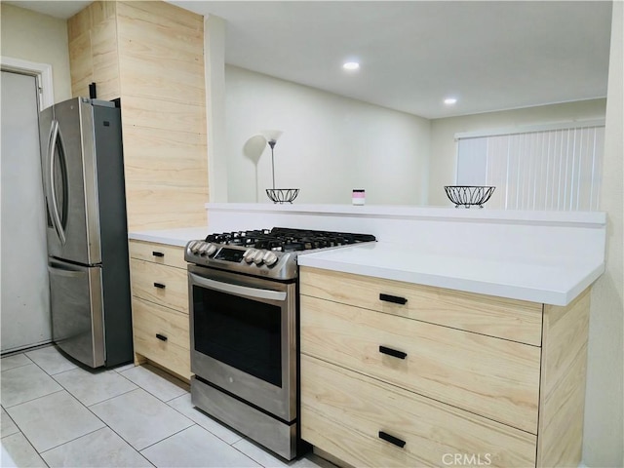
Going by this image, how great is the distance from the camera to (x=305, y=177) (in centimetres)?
467

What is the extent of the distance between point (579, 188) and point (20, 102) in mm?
6203

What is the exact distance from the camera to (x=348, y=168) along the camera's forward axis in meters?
5.23

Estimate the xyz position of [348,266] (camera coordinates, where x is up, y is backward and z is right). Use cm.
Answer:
(-12, -147, 13)

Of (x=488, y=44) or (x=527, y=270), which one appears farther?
(x=488, y=44)

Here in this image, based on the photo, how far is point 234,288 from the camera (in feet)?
5.88

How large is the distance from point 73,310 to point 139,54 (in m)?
1.75

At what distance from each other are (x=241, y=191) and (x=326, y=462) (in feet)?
9.05

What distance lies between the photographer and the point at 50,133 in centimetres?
267

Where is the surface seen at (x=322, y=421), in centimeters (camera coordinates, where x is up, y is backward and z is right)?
(-76, -162, 4)

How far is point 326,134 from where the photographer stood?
4.89m

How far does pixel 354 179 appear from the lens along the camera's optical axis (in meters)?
5.36

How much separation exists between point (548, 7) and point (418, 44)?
0.97 m

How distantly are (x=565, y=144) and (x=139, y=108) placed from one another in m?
5.44

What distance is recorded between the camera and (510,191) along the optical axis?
6.00 m

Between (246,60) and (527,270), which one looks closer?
(527,270)

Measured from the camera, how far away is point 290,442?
1672 mm

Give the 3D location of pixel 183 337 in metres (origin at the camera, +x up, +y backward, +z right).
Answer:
(-0.59, -2.29, -0.73)

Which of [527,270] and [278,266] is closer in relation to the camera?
[527,270]

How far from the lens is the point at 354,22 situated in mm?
2986

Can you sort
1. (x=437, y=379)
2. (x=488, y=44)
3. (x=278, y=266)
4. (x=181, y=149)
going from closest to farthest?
(x=437, y=379)
(x=278, y=266)
(x=181, y=149)
(x=488, y=44)

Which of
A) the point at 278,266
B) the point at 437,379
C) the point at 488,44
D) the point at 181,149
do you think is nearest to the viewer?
the point at 437,379

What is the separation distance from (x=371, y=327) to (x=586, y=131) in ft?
17.9
